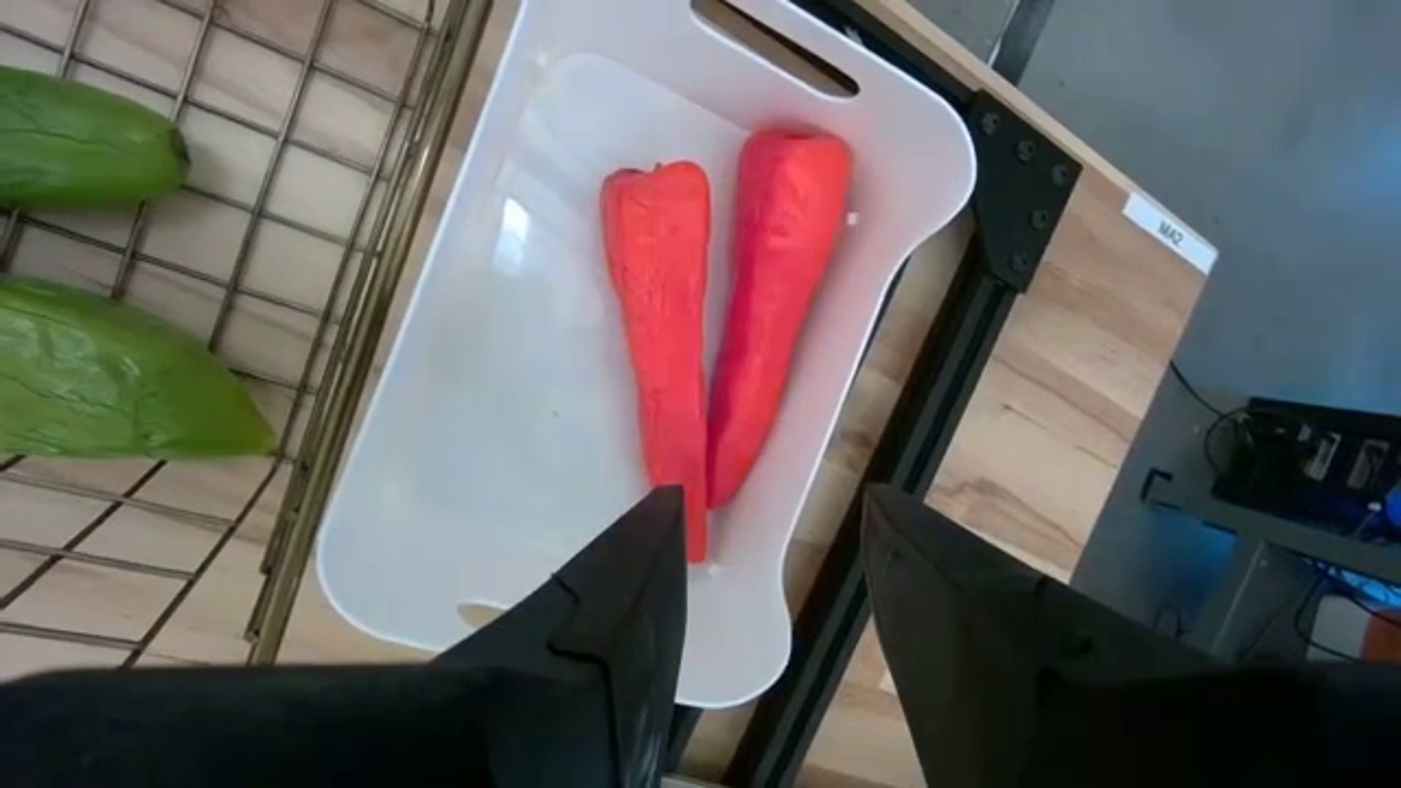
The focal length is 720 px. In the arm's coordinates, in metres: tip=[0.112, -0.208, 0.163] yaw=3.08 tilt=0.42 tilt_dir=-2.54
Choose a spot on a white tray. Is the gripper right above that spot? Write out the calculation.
White tray: pixel (548, 458)
Spot straight below the gripper: (588, 402)
Gap right in the picture: about -0.016 m
Gap up in the picture: about -0.021 m
Picture right, in the arm's axes = (cos(yaw), sin(yaw)) = (cos(3.08), sin(3.08)) = (-0.998, 0.062)
Picture up, in the arm's axes = (-sin(yaw), cos(yaw)) = (-0.062, -0.998)
Move = gap right * picture right + gap up * picture up = -0.016 * (-0.998, 0.062) + (-0.021) * (-0.062, -0.998) = (0.017, 0.020) m
Goal = tip + move = (0.112, -0.208) + (0.017, 0.020) = (0.129, -0.188) m
Distance to move = sqrt(0.017^2 + 0.020^2) = 0.026 m
Lined up (within 0.02 m)? 0.026 >= 0.02, so no
